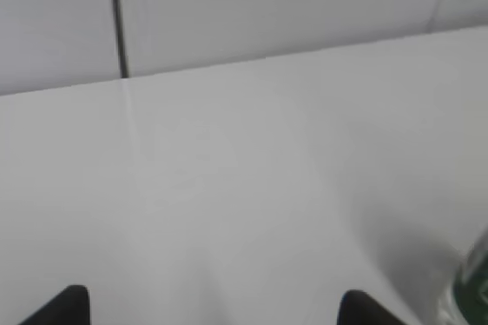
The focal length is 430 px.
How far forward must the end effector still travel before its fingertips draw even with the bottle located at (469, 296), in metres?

0.076

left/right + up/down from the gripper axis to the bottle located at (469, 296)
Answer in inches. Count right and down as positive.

[4.8, 1.9]

